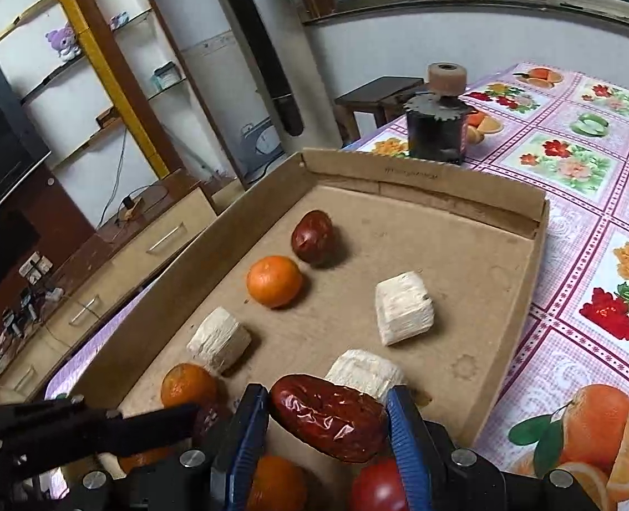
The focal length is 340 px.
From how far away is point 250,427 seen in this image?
8.8 centimetres

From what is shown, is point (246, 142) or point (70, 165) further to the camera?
point (246, 142)

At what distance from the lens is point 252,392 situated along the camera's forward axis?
0.350 feet

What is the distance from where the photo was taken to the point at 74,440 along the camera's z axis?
0.105 meters

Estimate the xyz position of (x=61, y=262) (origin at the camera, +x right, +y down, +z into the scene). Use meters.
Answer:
(-1.524, -0.018, 1.647)

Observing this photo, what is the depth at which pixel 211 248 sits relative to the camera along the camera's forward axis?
0.247 metres

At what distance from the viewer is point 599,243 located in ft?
0.587

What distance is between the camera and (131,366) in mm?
206

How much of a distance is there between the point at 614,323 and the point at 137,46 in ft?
6.956

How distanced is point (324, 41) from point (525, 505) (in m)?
2.170

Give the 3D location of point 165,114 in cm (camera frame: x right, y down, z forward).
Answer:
(-86.2, -84.8, 174.0)

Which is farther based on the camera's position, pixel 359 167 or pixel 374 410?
pixel 359 167

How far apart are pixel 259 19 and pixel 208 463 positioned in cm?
186.4

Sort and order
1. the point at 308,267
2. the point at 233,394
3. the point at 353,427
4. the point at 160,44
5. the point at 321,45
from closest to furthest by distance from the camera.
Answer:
the point at 353,427
the point at 233,394
the point at 308,267
the point at 160,44
the point at 321,45

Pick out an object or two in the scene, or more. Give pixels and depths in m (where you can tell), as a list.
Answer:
- shallow cardboard tray (536, 235)
- glossy red date (328, 420): 0.101 m
- flowered tablecloth (622, 312)
- black jar (439, 135): 0.269 m

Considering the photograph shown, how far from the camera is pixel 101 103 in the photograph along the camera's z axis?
1.484 meters

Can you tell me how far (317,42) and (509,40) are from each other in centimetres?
117.9

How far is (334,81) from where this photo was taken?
6.363 feet
